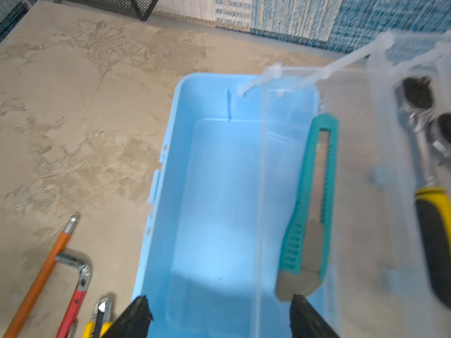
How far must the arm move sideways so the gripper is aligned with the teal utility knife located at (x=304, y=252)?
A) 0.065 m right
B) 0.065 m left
A
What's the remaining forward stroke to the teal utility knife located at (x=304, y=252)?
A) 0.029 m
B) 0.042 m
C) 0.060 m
C
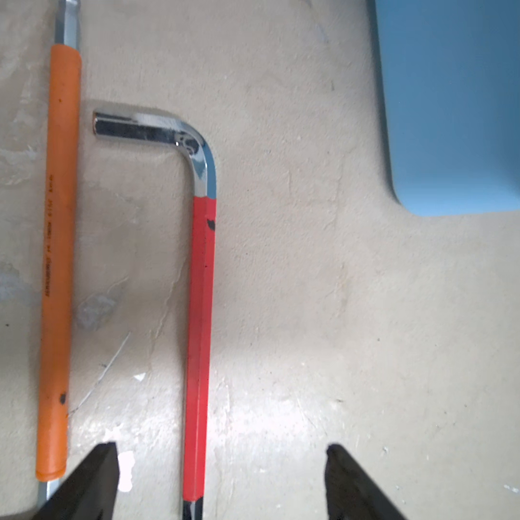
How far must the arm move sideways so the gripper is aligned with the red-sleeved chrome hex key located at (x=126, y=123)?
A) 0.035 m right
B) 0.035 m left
B
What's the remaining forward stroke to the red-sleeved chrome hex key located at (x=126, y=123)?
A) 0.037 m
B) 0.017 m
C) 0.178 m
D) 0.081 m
D
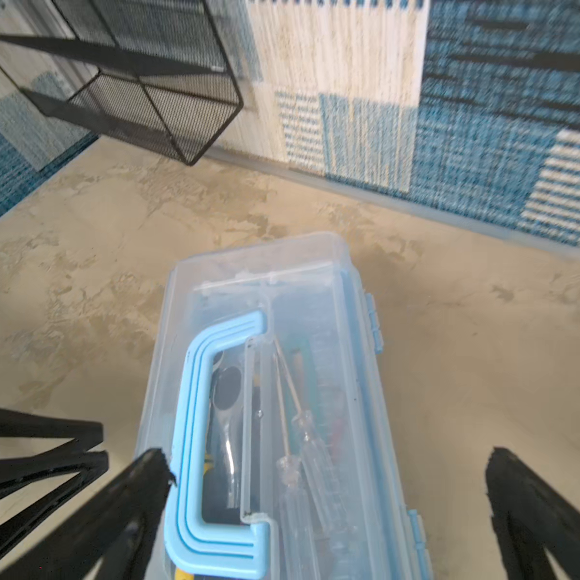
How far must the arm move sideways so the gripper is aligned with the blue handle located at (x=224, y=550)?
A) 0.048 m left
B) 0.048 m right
A
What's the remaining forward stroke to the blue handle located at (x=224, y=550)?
0.025 m
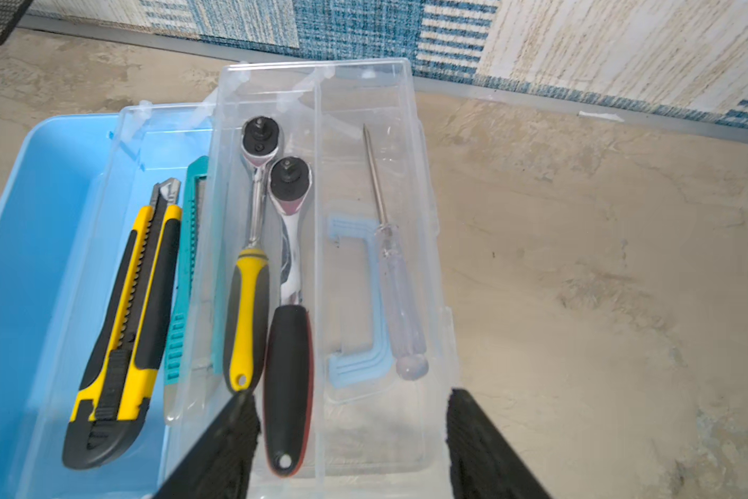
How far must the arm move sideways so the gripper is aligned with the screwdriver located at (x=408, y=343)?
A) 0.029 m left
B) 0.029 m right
B
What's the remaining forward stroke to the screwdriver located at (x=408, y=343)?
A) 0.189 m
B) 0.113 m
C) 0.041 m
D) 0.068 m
D
